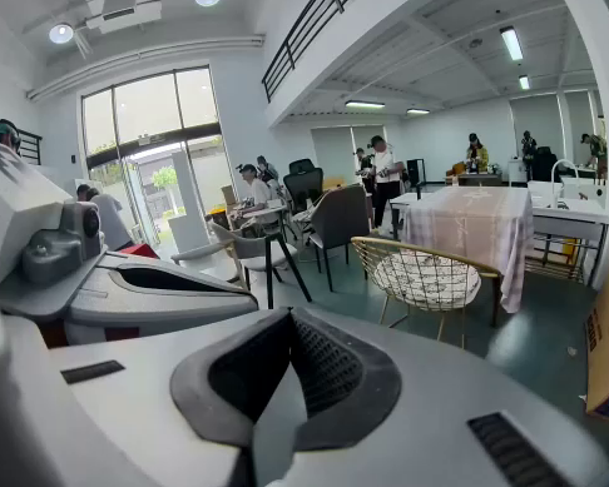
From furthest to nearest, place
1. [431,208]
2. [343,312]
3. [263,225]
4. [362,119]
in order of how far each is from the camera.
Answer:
1. [362,119]
2. [263,225]
3. [343,312]
4. [431,208]

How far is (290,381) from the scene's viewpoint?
0.872 meters

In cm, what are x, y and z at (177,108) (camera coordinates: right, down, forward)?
(-294.2, -306.3, 311.8)

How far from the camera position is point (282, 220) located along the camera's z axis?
2.302 meters

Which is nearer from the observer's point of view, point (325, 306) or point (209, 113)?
point (325, 306)

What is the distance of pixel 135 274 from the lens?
100 mm

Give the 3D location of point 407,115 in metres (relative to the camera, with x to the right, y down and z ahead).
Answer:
(3.444, -3.991, 4.878)

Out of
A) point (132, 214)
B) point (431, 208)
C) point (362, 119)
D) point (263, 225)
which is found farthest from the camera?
point (362, 119)

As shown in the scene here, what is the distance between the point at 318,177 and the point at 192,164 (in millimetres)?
3352

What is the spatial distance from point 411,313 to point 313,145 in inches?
183.07

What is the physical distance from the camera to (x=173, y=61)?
94.69 inches

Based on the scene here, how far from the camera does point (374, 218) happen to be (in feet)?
9.484

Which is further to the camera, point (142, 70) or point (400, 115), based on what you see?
point (400, 115)

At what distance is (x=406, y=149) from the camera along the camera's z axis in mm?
5541

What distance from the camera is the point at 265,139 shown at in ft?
13.194

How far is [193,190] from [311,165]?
87.14 inches

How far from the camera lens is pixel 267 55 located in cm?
308.3

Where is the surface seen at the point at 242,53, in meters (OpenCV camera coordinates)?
(-1.453, -4.576, 3.050)

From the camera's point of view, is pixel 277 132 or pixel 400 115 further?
pixel 400 115

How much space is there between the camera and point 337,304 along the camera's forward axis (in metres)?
1.362

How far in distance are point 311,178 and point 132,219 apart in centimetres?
415.3

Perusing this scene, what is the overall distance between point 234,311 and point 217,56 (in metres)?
5.531

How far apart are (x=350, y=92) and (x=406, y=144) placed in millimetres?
3729
